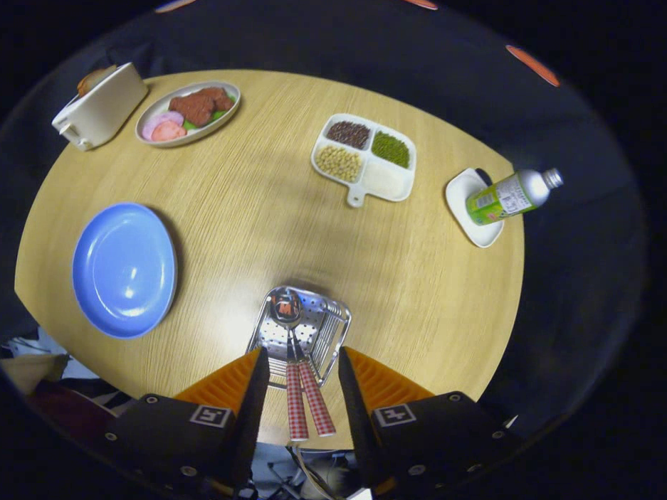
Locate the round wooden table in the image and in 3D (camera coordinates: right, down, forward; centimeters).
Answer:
(270, 207), at (-7.9, -6.3, 28.2)

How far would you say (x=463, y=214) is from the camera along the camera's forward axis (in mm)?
332

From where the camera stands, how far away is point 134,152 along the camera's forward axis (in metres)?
0.25

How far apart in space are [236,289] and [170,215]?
14.9 cm

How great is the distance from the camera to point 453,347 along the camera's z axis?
0.30 m

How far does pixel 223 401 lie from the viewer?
0.07 m

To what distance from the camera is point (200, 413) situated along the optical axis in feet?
0.17

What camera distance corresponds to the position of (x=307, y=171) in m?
0.30

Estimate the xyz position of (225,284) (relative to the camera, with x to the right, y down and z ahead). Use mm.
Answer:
(-127, 46, 253)

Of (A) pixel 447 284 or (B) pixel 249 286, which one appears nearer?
(B) pixel 249 286

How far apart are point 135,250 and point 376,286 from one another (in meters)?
0.33

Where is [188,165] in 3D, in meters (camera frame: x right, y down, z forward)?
(-0.205, -0.146, 0.271)

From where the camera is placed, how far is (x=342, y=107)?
345mm

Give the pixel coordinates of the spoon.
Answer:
[288, 321]

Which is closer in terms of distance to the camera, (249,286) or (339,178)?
(249,286)

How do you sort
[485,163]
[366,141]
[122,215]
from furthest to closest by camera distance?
1. [485,163]
2. [366,141]
3. [122,215]

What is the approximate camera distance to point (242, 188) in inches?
11.03

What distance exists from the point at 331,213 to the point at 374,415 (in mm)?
264

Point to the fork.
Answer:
(307,381)

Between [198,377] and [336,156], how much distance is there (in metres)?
0.39
